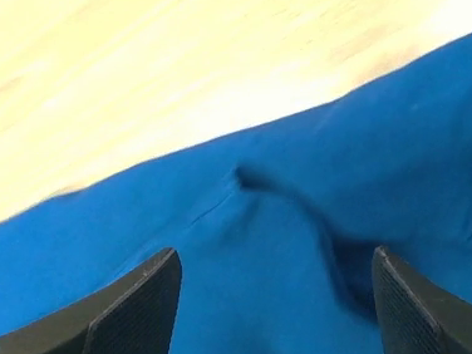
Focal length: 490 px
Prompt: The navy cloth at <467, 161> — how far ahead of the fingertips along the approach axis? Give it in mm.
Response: 37 millimeters

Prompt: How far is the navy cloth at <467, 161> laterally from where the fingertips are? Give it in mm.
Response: right: 66 millimeters

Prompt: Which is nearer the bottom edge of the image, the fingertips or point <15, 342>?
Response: point <15, 342>

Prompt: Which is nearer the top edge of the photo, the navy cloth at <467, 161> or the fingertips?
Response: the navy cloth at <467, 161>

